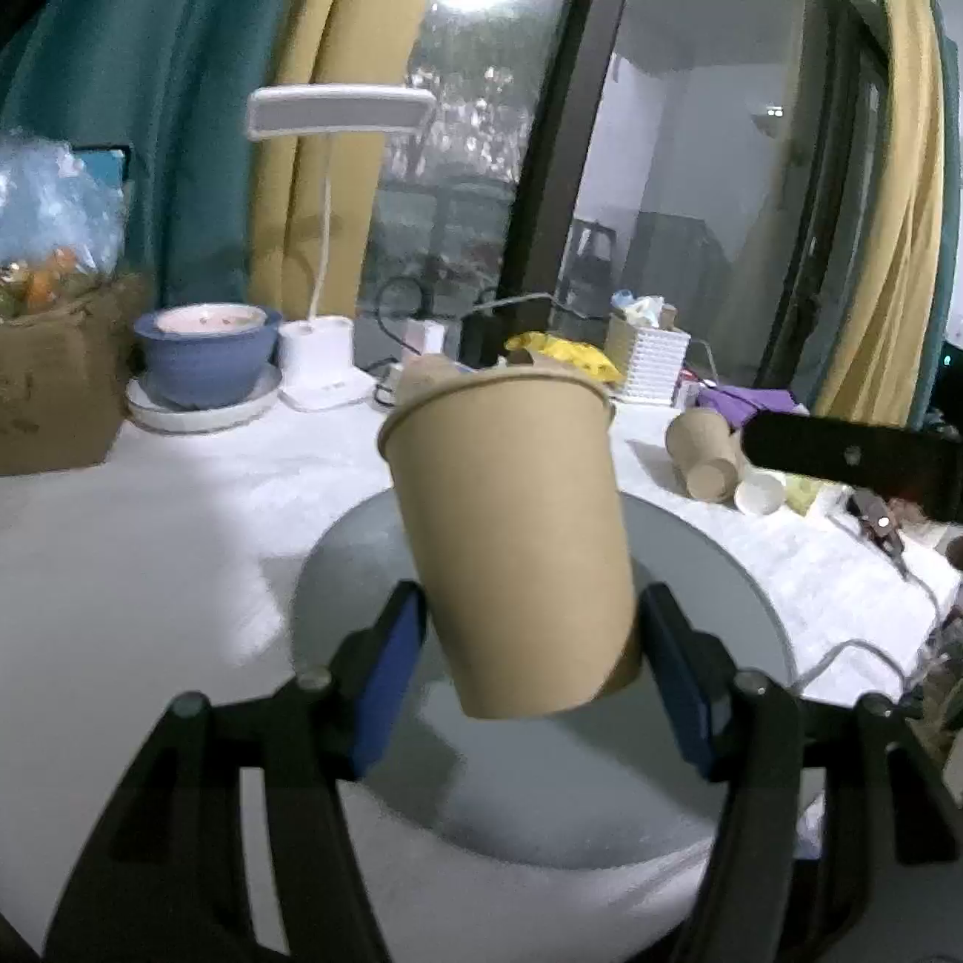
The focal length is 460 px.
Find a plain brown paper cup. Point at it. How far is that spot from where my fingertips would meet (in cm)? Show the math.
Where the fingertips would meet: at (529, 599), depth ≈ 13.1 cm
Plain brown paper cup: at (514, 534), depth ≈ 9.8 cm
Forward = object depth - fingertip depth = 9.8 - 13.1 = -3.3 cm
Right of the fingertips ≈ -0.3 cm
Down from the fingertips ≈ -2.3 cm
Distance = sqrt(forward^2 + right^2 + down^2) = sqrt((-3.3)^2 + (-0.3)^2 + (-2.3)^2) = 4.0 cm
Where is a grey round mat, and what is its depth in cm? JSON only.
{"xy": [607, 778], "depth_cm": 16.8}
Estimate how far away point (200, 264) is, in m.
0.36
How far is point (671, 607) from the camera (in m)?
0.10
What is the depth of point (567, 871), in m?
0.13
